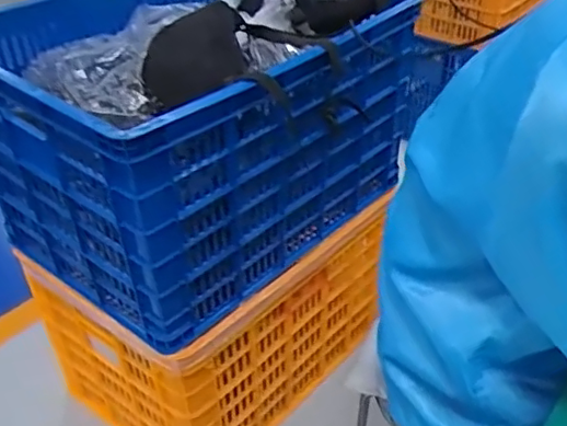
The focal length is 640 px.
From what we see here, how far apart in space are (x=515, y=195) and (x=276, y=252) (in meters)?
0.714

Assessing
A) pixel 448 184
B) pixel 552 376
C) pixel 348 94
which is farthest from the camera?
pixel 348 94

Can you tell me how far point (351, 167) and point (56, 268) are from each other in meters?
0.548

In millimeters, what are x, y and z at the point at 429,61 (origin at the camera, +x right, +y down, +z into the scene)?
(272, -281, 1189)

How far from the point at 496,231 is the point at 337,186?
0.685 metres

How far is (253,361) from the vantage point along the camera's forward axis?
45.74 inches

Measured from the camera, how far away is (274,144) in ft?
3.242

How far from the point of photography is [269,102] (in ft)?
3.075

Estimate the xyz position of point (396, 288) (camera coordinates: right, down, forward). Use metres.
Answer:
(0.118, 0.078, 0.651)

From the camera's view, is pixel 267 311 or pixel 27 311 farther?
pixel 27 311

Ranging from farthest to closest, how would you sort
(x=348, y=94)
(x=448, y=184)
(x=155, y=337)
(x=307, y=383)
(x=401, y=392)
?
(x=307, y=383) → (x=348, y=94) → (x=155, y=337) → (x=401, y=392) → (x=448, y=184)

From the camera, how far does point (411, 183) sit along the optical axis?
574 millimetres

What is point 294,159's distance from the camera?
3.420 ft

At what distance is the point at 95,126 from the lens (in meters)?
0.755

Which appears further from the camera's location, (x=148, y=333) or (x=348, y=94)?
(x=348, y=94)

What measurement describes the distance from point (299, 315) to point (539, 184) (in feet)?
2.855

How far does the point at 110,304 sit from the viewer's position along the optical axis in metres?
1.051

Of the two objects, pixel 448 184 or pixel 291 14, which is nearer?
pixel 448 184

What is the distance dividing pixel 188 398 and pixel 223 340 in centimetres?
11.3

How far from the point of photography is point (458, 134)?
0.515 m

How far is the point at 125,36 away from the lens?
113.3 centimetres

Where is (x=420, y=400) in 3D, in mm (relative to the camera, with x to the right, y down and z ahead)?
(146, 200, 660)

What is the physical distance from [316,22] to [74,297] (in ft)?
2.003
